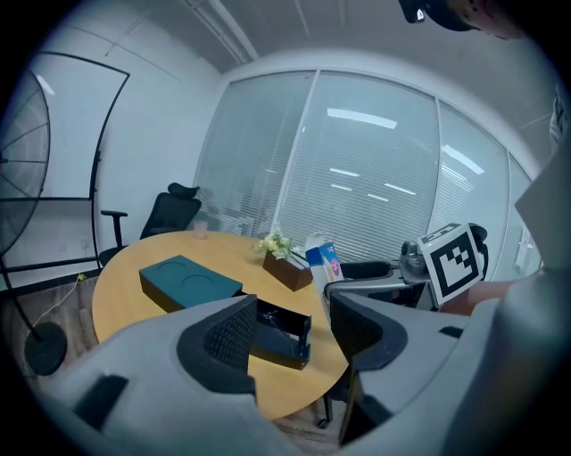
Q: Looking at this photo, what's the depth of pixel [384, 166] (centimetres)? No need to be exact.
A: 74 centimeters.
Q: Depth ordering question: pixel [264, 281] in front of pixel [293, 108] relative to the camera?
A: Yes.
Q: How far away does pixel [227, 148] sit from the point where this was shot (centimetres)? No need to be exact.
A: 111 centimeters.
